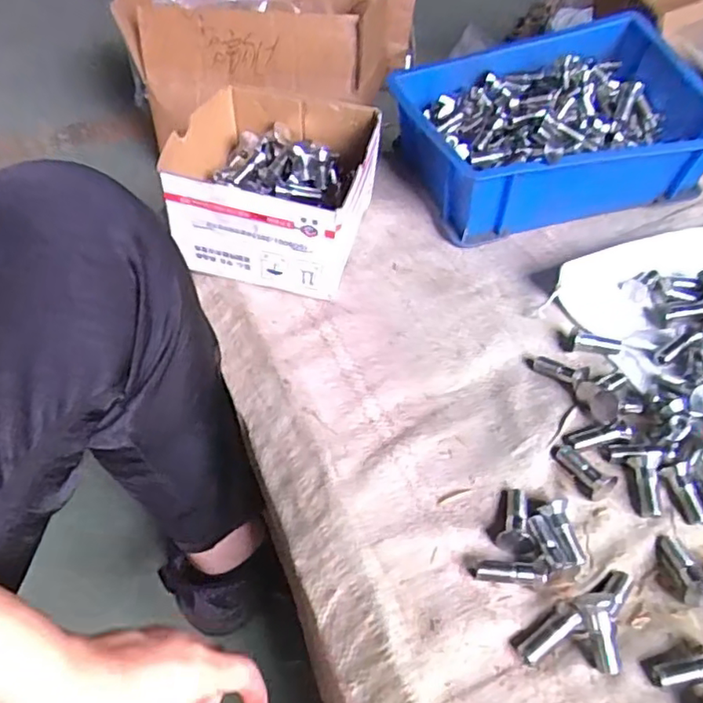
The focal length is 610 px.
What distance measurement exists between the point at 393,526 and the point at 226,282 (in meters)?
0.235

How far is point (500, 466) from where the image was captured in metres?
0.374

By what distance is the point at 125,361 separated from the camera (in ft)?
1.089

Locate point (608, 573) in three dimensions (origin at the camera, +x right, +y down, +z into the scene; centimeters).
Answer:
(14.0, 12.1, 33.5)

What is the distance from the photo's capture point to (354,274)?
1.605ft

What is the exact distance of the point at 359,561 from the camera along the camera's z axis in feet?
1.078

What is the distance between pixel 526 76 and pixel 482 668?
1.639ft

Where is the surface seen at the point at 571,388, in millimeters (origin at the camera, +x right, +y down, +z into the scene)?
(151, 26, 421)

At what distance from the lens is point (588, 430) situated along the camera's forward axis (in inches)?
15.48

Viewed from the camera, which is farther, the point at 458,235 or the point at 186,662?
the point at 458,235

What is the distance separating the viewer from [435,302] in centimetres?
47.4

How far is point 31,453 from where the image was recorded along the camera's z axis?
1.042 ft

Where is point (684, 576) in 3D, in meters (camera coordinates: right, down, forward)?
(0.179, 0.120, 0.329)

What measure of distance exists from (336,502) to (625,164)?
359 millimetres

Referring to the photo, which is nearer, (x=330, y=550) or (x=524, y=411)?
(x=330, y=550)

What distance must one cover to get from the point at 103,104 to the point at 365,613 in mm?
1683

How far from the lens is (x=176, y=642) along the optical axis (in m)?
0.334

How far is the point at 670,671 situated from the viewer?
29.6 centimetres

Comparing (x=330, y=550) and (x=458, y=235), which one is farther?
(x=458, y=235)

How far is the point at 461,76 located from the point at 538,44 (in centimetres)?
7.6

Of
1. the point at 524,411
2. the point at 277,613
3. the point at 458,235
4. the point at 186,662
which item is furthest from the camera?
the point at 277,613

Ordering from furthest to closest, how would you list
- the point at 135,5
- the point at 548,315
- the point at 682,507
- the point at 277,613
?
the point at 135,5 → the point at 277,613 → the point at 548,315 → the point at 682,507

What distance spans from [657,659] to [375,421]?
0.649ft
